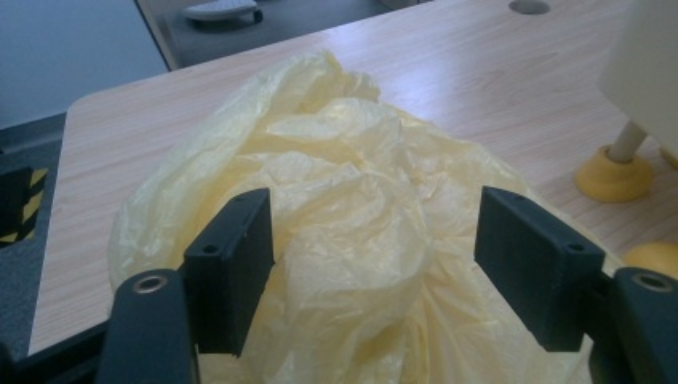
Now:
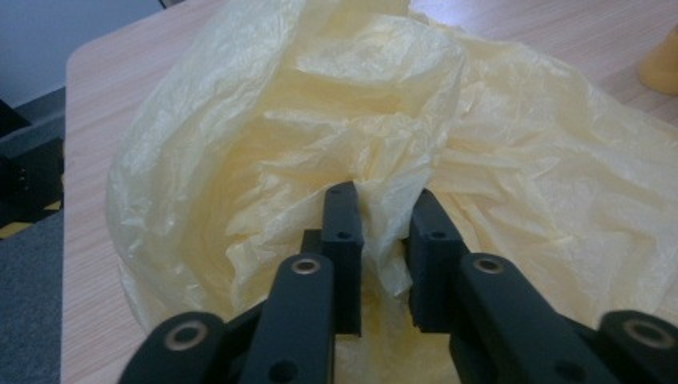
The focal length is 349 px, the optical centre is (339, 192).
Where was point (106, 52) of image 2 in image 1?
[108, 104]
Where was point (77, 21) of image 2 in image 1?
[73, 59]
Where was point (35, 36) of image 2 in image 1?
[28, 68]
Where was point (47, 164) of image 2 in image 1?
[10, 193]
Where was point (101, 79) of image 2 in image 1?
[100, 130]
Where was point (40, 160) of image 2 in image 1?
[4, 189]
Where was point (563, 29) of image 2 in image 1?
[517, 134]
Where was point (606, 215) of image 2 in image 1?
hidden
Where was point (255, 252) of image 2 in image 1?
hidden
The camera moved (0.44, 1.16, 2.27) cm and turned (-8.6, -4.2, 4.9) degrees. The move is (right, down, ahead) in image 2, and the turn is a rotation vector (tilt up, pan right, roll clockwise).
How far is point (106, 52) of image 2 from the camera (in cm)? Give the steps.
Same point in image 1: (108, 104)
Lens distortion: small
Without the rotation = (108, 104) rotated by (8.6, 4.2, -4.9) degrees = (125, 71)
Disparity in x = 125 − 106 = 19 px
Pixels from centre = 125 − 339 = -214 px
Depth = (focal length × move right − pixels from centre × move ahead) ÷ disparity = (349 × 0.44 − (-214) × 2.27) ÷ 19 = (153.56 − (-485.78)) ÷ 19 = 639.34 ÷ 19 = 33.6 cm
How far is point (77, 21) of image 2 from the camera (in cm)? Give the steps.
Same point in image 1: (73, 59)
Lens distortion: small
Without the rotation = (73, 59) rotated by (8.6, 4.2, -4.9) degrees = (84, 27)
Disparity in x = 84 − 77 = 7 px, too small to triangulate
Depth ≈ 115.2 cm
